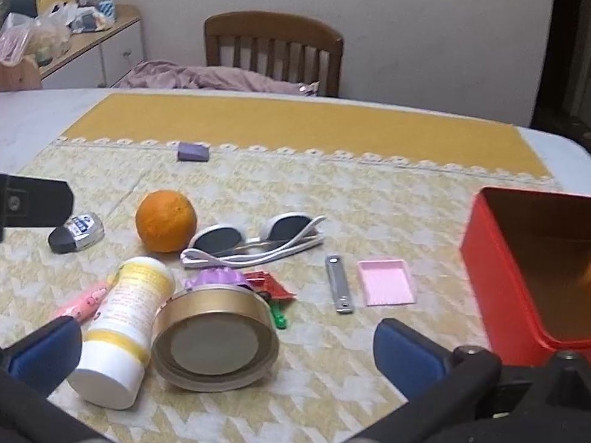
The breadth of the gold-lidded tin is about 7.2 cm.
